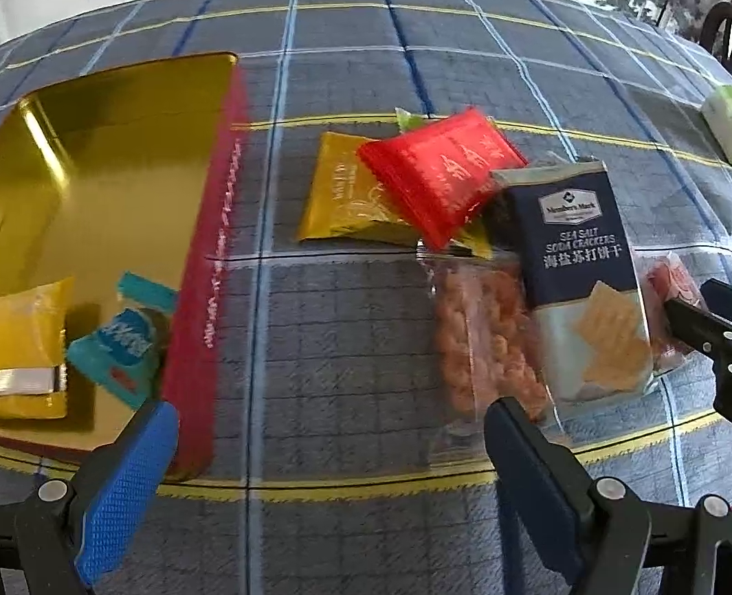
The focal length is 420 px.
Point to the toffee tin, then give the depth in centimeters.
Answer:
(209, 257), 16.4 centimeters

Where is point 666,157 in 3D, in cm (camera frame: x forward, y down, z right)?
(27.9, -11.5, 25.8)

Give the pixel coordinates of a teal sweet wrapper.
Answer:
(124, 345)

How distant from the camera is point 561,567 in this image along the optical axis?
0.062 meters

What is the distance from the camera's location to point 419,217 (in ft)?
0.639

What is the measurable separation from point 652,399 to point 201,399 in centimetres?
21.3

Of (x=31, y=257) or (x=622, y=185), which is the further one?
(x=622, y=185)

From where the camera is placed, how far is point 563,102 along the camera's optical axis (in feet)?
0.984

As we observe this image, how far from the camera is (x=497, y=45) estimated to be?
34.4 cm

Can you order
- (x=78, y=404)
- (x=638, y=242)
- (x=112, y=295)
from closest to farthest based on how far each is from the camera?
(x=78, y=404) → (x=112, y=295) → (x=638, y=242)

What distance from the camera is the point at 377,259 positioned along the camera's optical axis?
20.9 centimetres

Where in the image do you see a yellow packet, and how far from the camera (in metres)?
[3, 352], 0.147 metres

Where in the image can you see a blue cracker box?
[584,271]

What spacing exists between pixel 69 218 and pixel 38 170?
0.072m

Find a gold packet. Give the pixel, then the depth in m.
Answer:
[344,196], 0.212 m

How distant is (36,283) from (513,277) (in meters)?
0.255

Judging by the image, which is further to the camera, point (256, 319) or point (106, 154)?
point (106, 154)

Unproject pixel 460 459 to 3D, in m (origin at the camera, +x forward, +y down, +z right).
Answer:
(0.160, 0.065, 0.039)

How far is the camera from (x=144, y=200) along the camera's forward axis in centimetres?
22.1

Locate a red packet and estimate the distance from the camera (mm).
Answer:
(443,172), 203 mm

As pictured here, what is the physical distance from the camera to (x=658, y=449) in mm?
164

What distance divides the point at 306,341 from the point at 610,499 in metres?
0.141

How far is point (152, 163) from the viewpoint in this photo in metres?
0.236
